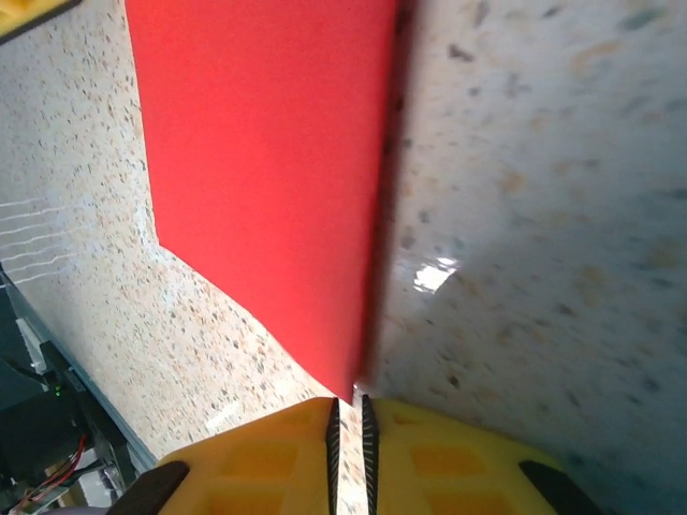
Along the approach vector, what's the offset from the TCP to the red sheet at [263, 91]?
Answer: 0.024 metres
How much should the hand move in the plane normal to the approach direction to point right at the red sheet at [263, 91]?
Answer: 0.018 metres left and 0.066 metres up
